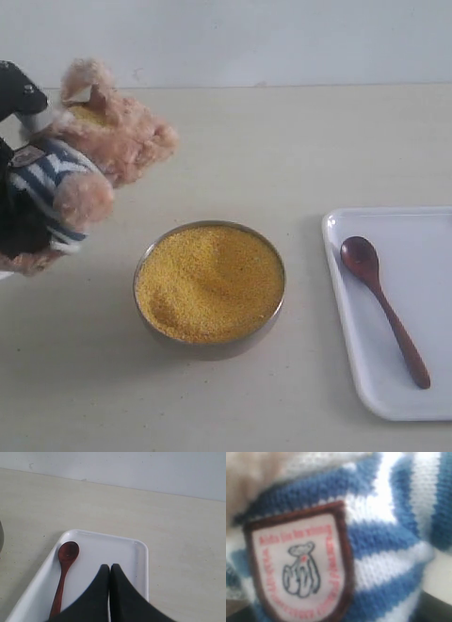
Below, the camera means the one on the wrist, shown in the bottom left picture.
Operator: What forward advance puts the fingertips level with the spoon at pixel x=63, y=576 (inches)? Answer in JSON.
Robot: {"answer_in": 6.9}
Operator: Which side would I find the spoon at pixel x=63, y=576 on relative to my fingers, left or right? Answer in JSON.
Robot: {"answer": "left"}
